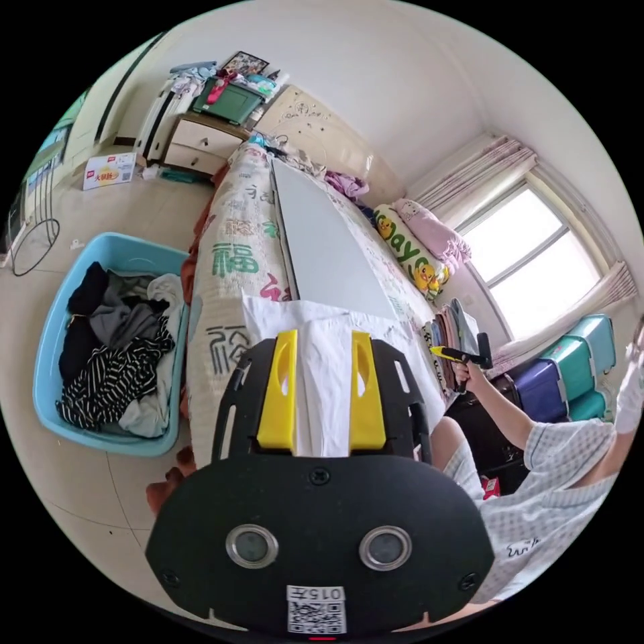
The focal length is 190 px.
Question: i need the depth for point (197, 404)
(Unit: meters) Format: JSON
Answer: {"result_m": 0.202}

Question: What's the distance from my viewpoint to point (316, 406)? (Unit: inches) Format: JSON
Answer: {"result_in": 9.6}

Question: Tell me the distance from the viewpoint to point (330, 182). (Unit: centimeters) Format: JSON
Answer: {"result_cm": 148.4}

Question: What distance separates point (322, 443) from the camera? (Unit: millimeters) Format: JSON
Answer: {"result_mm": 218}

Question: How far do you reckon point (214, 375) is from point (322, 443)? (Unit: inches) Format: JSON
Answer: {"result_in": 6.5}

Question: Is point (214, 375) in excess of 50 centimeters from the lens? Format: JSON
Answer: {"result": false}

